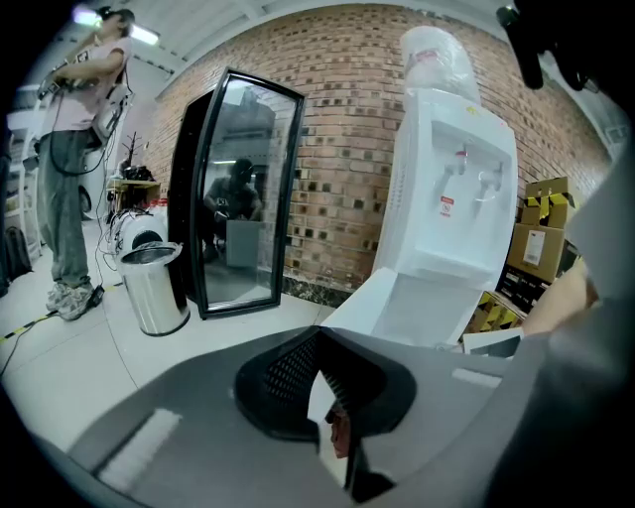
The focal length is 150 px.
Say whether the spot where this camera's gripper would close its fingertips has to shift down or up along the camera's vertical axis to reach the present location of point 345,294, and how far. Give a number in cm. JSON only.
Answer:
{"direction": "down", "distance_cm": 17.0}

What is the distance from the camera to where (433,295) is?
309 millimetres

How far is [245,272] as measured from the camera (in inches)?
25.30

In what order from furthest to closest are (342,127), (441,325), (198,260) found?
(342,127), (198,260), (441,325)

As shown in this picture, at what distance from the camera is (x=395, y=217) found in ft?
1.207

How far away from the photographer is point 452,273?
0.250 m

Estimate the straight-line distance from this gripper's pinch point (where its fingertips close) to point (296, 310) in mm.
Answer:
696

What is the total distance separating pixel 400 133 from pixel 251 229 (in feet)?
2.162

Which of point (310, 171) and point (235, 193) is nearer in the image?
point (235, 193)

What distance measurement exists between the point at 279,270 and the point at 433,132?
71.0cm

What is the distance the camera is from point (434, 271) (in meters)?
0.269

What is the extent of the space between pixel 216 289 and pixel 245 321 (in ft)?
0.637

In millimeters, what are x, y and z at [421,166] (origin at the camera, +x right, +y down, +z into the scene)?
(211, -175, 239)

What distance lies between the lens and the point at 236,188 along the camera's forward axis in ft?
1.661

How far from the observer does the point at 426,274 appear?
277 mm

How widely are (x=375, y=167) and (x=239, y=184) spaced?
59.5 centimetres

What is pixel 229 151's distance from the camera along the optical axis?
1.447 ft

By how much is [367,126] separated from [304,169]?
15.13 inches

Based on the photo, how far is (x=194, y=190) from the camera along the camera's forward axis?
397 mm

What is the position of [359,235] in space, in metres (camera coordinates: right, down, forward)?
(0.211, -0.084, 0.707)

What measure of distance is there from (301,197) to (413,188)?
58.6cm

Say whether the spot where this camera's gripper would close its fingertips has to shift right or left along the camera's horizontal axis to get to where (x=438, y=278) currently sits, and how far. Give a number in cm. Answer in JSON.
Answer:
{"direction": "right", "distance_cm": 25.8}

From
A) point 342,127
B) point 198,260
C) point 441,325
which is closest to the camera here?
point 441,325

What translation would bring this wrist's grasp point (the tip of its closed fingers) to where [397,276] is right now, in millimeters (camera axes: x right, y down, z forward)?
(172, -1, 195)

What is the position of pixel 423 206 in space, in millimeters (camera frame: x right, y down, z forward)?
(217, -94, 258)

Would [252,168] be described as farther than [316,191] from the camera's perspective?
No
